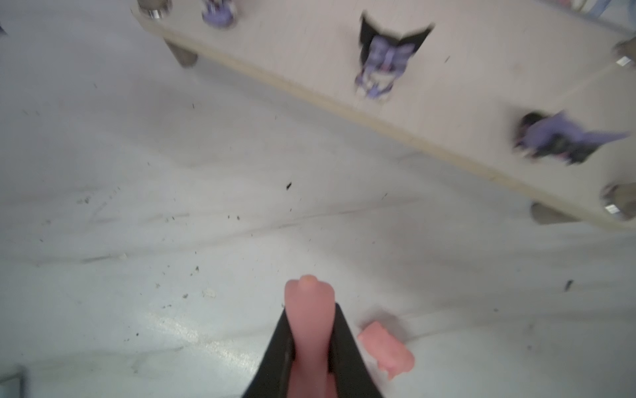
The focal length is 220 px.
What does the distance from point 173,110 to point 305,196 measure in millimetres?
183

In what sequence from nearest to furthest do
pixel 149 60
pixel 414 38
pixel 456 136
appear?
1. pixel 414 38
2. pixel 456 136
3. pixel 149 60

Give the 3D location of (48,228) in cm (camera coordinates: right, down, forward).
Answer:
(-26.8, 3.9, 22.7)

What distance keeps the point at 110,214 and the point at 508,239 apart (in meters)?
0.436

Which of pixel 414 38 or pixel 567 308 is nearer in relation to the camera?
pixel 414 38

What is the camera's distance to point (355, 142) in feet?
0.876

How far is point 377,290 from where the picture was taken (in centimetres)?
23.2

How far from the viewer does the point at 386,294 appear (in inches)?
9.11

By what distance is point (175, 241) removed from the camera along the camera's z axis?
0.232 meters

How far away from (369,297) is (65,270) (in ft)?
1.002

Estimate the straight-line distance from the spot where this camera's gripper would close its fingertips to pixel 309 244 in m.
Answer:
0.144

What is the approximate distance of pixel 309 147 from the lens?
263mm

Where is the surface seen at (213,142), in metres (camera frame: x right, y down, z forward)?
(-0.112, -0.049, 0.257)

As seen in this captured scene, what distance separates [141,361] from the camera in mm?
207

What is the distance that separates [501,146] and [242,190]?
0.841ft

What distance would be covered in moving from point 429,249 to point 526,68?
0.648 ft

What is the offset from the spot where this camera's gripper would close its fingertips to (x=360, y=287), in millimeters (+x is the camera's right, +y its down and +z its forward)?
(54, 46, 137)

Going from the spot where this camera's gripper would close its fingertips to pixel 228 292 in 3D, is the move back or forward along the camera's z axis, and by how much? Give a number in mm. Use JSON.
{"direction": "forward", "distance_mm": 129}

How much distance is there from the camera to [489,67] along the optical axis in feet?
0.725

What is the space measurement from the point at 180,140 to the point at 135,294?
0.509ft

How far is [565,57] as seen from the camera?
0.229 metres

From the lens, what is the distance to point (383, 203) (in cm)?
25.3

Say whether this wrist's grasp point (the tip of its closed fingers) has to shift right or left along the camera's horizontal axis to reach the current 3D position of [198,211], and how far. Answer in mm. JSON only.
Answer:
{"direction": "left", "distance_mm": 119}

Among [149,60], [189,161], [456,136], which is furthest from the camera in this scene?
[149,60]

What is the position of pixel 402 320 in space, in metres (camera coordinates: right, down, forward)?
(0.095, 0.127, 0.227)

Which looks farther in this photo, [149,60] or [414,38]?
[149,60]
